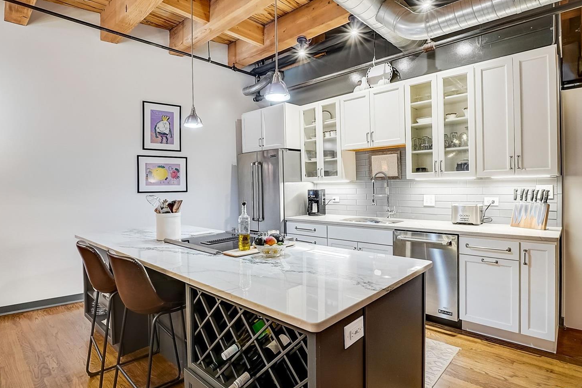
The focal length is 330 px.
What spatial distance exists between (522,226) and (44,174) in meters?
4.89

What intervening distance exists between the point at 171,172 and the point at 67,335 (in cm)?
219

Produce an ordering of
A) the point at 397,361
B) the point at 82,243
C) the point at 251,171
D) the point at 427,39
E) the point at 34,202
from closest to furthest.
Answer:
the point at 397,361, the point at 82,243, the point at 427,39, the point at 34,202, the point at 251,171

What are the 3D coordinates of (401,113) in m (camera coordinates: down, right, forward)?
(-0.88, 1.23, 3.54)

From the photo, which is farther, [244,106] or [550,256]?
[244,106]

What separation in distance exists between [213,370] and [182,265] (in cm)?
58

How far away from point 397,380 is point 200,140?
4076 millimetres

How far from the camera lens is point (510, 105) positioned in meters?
2.87

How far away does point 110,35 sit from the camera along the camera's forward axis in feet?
12.7

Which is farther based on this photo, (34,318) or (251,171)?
(251,171)

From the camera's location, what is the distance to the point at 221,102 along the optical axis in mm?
5065

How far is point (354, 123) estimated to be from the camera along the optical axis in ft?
13.0

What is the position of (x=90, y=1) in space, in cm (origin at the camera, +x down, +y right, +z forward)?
(-216, -225, 365)

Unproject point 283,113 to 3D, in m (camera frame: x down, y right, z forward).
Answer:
(-1.12, -0.09, 4.49)

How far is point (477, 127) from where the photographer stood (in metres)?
3.06

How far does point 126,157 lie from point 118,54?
1.28 m

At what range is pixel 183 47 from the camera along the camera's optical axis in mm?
4360

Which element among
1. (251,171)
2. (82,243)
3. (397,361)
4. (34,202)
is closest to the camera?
(397,361)

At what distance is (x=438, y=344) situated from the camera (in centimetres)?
274

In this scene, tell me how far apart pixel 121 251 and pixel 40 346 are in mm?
1368

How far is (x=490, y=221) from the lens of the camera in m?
3.24

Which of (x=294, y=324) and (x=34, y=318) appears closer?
(x=294, y=324)

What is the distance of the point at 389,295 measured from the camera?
1.52 meters
